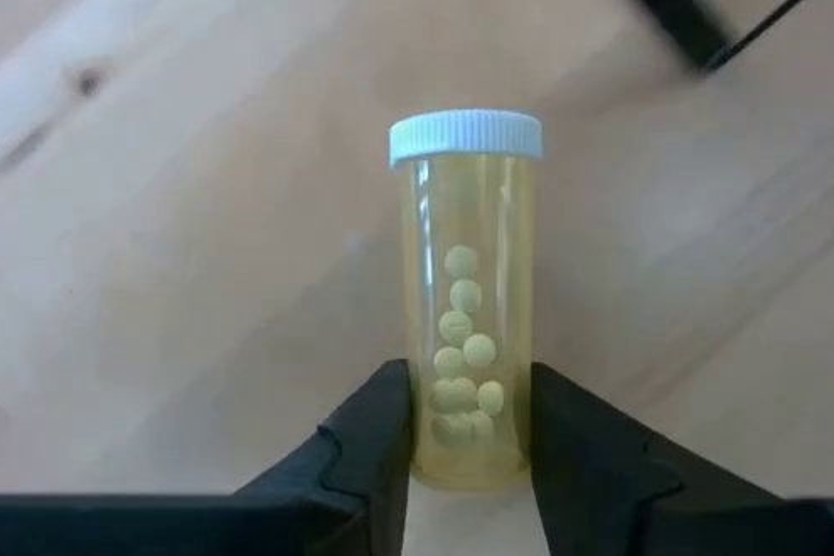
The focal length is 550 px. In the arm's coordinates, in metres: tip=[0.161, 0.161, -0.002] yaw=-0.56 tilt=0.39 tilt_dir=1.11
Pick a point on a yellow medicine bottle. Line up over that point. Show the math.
Yellow medicine bottle: at (465, 240)
Spot straight below the gripper: (477, 389)
Gap right in the picture ≈ -0.003 m
Gap up in the picture ≈ 0.028 m
Picture right, in the arm's axes = (cos(yaw), sin(yaw)) = (cos(-0.56), sin(-0.56)) = (0.847, -0.531)
Picture up, in the arm's axes = (-sin(yaw), cos(yaw)) = (0.531, 0.847)
Move = gap right * picture right + gap up * picture up = -0.003 * (0.847, -0.531) + 0.028 * (0.531, 0.847) = (0.012, 0.025) m
Goal = tip + move = (0.161, 0.161) + (0.012, 0.025) = (0.173, 0.186) m
Length of the move = sqrt(0.012^2 + 0.025^2) = 0.028 m
Lined up already (within 0.02 m)? 0.028 >= 0.02, so no
